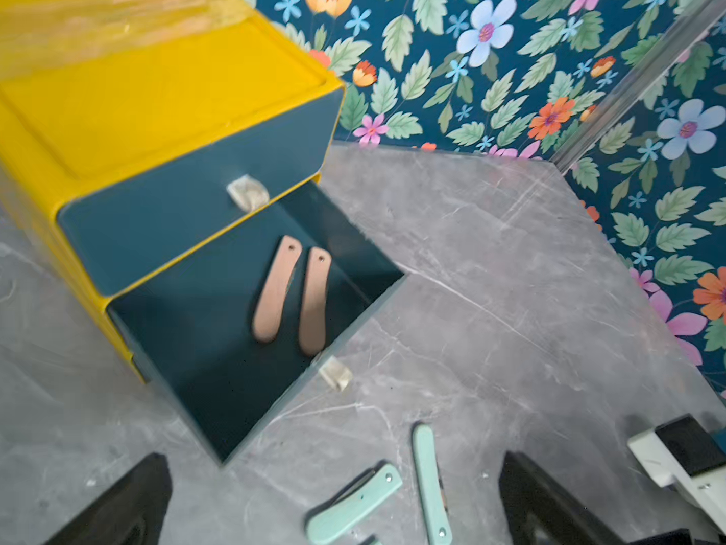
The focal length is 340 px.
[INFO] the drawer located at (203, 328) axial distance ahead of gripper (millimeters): 164
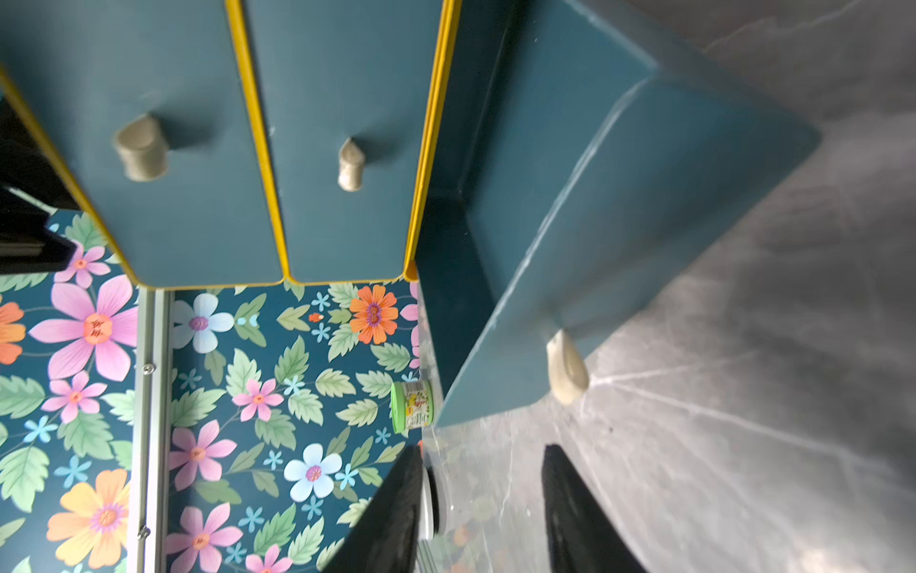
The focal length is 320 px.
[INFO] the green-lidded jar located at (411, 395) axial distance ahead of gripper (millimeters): 286
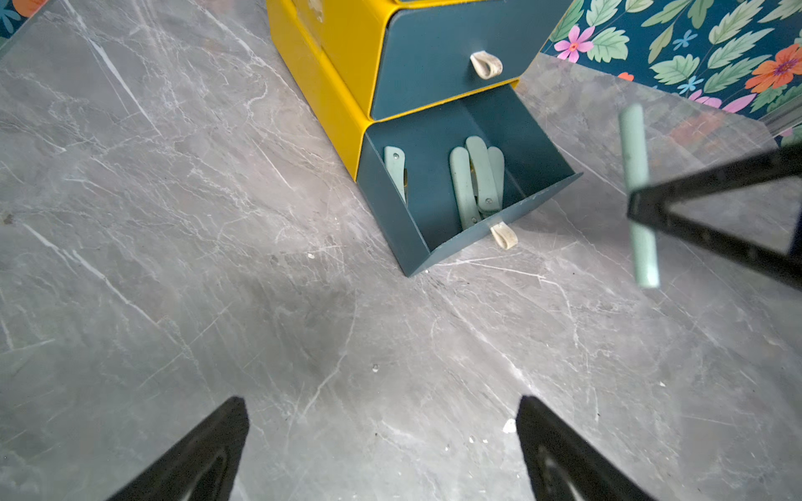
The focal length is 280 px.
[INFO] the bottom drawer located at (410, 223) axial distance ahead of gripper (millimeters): 138
